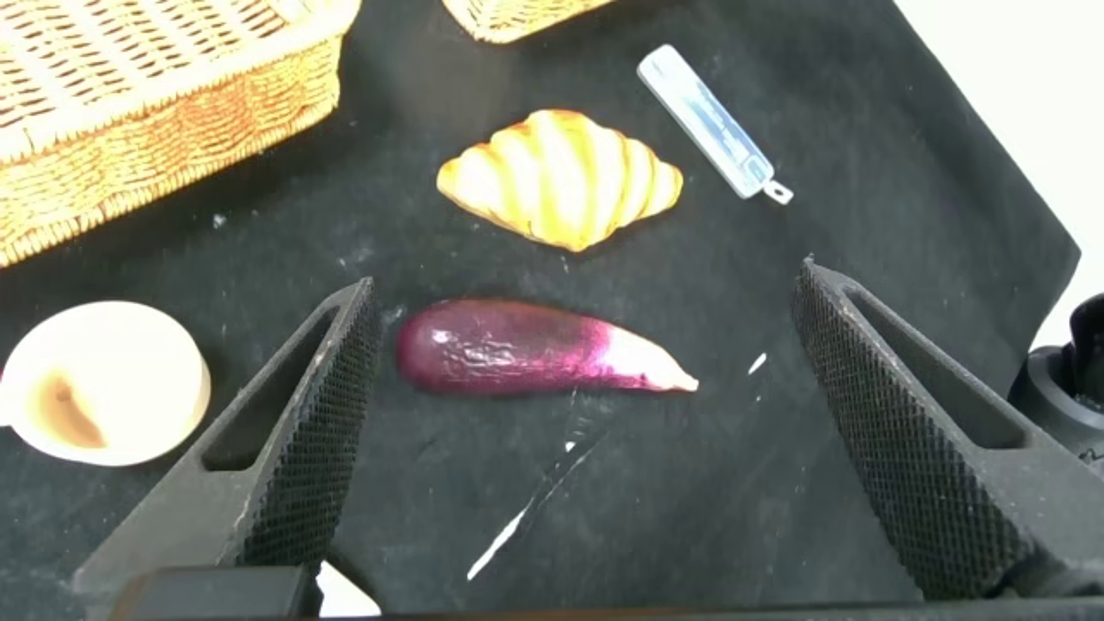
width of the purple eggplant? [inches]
1.6 inches
